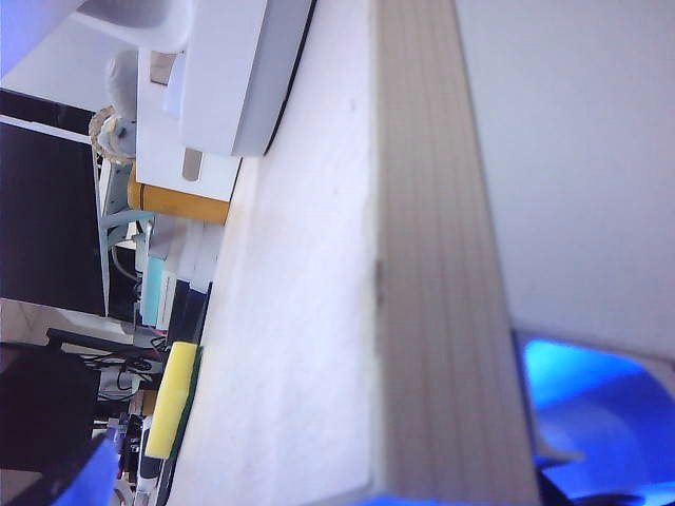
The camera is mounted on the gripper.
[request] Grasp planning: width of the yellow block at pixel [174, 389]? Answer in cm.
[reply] The yellow block at pixel [174, 389]: about 2.9cm.
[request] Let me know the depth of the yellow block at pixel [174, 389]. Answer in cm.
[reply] Roughly 46.3cm.
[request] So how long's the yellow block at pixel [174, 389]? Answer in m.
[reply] Best guess, 0.122m.
